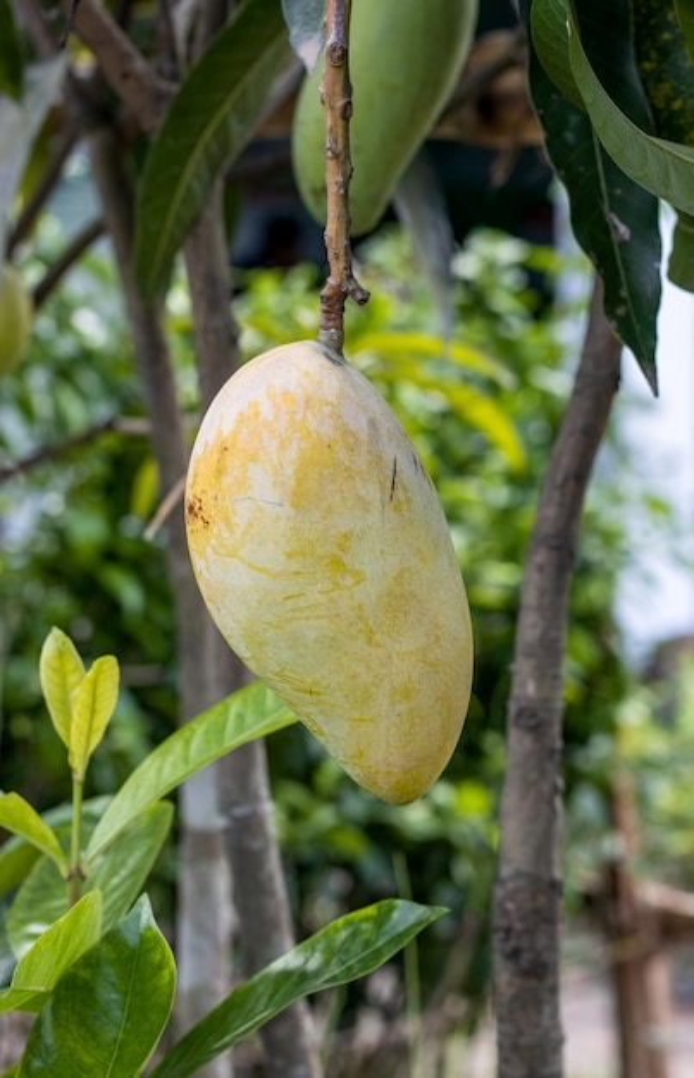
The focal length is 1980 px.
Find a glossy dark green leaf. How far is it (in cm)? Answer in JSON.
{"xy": [300, 978], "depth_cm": 61.4}
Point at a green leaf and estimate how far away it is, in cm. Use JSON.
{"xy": [192, 755], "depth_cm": 64.5}
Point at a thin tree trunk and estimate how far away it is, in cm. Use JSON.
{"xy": [186, 631], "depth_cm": 88.5}
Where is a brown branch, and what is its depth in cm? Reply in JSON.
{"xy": [43, 188], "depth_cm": 108.4}
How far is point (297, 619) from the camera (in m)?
0.536
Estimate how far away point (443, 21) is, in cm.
73.1
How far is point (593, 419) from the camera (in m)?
0.709
